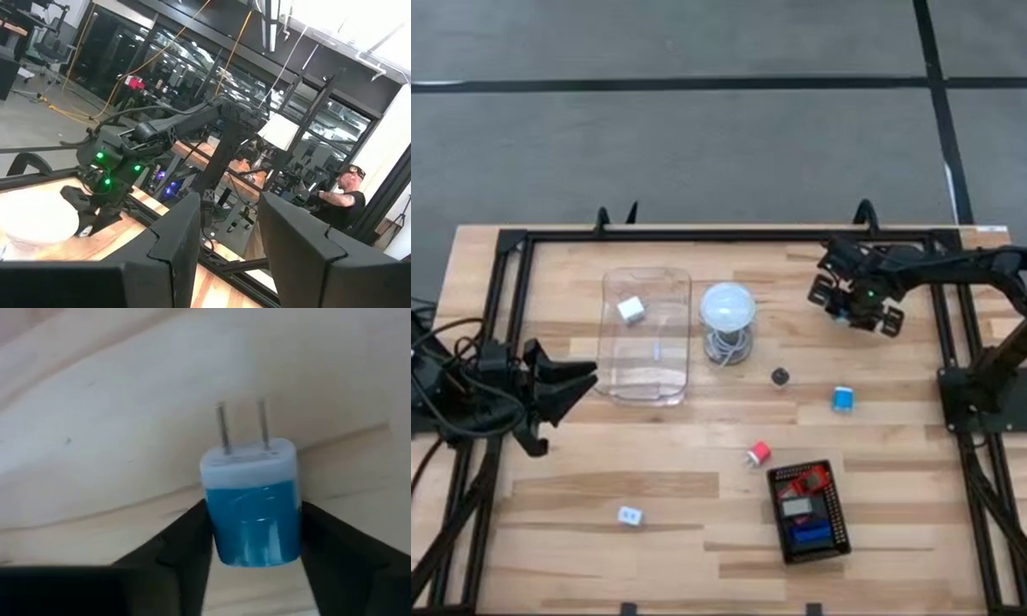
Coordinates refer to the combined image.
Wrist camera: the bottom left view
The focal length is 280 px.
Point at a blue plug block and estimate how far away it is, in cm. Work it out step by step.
Location: (252, 509)
Opposite edges: (205, 488), (298, 478)
Span in the image = √((298 − 205)² + (488 − 478)²) = 94 px
True span ≈ 2.9 cm
Distance = focal length × true span ÷ span in the image = 280 × 2.9 ÷ 94 = 8.6 cm
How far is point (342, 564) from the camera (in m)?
0.07
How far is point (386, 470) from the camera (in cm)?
9.9
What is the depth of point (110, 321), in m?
0.10
